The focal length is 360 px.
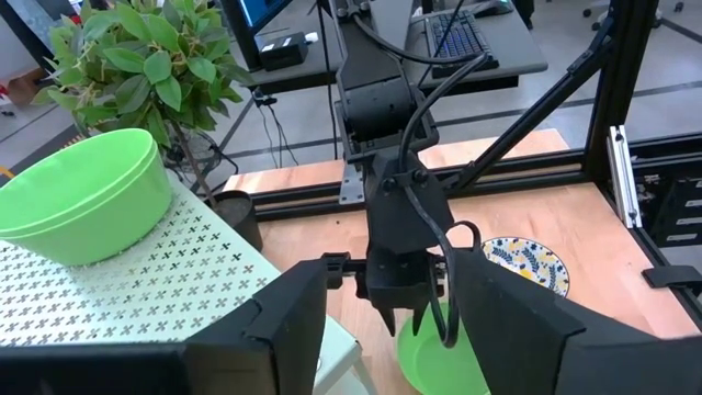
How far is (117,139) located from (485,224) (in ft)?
1.716

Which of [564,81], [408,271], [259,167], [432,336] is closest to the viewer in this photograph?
[408,271]

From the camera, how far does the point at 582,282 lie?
1.565ft

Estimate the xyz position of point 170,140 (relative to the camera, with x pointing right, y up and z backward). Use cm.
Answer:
(-24.0, 7.8, -46.2)

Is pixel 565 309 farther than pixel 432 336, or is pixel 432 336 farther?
pixel 432 336

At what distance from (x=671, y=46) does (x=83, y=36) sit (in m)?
3.452

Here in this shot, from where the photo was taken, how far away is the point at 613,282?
468 millimetres

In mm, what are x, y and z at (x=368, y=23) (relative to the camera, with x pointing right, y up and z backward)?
(13, 172, -343)

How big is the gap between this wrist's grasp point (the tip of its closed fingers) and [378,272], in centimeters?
22.1

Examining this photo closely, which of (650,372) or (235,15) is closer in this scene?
(650,372)

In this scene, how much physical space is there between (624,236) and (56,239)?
654 mm

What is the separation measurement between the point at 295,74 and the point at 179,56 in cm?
59.4

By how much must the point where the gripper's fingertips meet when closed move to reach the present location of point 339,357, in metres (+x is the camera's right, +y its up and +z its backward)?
(-0.018, -0.060, -0.071)

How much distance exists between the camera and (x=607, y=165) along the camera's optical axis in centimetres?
58.3

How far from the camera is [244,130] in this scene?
2.742 metres

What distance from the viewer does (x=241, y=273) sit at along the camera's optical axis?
216mm

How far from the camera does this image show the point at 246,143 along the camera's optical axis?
257.2 centimetres

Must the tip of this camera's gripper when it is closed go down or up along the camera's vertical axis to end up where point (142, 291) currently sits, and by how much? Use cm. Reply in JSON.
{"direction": "down", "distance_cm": 3.8}

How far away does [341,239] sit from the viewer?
2.110 ft

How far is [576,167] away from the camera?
2.081 ft

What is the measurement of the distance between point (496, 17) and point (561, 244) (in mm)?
915

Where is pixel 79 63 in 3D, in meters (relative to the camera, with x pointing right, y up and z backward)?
(-0.285, 0.143, -0.364)

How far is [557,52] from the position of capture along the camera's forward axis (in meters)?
2.745

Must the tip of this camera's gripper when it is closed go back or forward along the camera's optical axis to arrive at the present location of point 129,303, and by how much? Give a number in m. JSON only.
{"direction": "forward", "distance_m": 0.108}

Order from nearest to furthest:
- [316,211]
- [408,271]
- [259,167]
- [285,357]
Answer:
[285,357]
[408,271]
[316,211]
[259,167]

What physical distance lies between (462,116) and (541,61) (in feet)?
4.910

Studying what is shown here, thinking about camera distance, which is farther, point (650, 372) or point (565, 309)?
point (565, 309)
